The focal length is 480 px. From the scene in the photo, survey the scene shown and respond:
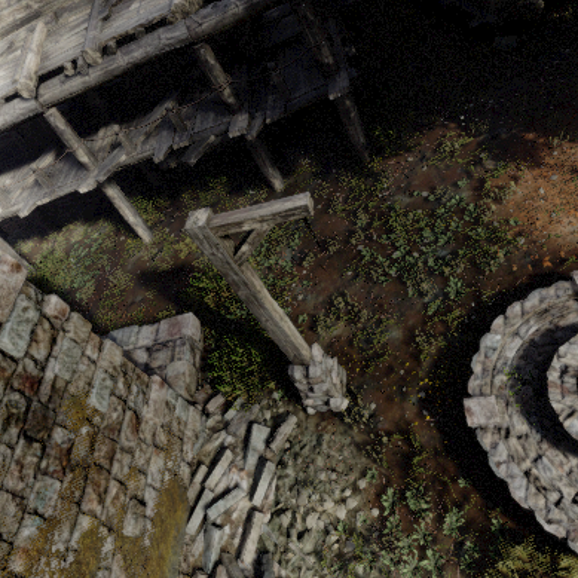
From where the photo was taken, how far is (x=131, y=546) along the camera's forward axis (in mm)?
6955

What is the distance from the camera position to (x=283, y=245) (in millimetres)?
11600

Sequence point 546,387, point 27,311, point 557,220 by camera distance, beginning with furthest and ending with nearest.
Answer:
point 557,220
point 546,387
point 27,311

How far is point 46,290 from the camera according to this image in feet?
48.4

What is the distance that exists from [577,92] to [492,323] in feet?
19.4

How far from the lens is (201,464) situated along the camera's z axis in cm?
876

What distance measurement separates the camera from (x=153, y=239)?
13892mm

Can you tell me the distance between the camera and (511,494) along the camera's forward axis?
6.72m

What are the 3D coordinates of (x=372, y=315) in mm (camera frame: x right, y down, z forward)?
(1596, 468, 9504)

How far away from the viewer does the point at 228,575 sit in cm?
794

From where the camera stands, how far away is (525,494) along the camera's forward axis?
6.64m

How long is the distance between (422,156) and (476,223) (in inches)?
97.7

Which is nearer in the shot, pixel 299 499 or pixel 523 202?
pixel 299 499

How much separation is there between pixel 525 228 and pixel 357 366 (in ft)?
13.4

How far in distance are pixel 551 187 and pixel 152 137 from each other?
927cm

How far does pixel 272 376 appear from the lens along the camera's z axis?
9.72m

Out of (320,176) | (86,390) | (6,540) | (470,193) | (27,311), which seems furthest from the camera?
(320,176)

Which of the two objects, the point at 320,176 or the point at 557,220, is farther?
the point at 320,176

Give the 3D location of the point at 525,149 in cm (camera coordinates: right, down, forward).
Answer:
(501, -302, 1016)

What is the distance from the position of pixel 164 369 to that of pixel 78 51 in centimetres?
751

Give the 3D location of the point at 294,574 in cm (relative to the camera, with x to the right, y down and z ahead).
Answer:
(6, 426, 783)

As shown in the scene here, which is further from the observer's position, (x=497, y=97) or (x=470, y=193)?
(x=497, y=97)

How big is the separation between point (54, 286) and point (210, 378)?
7.55 metres
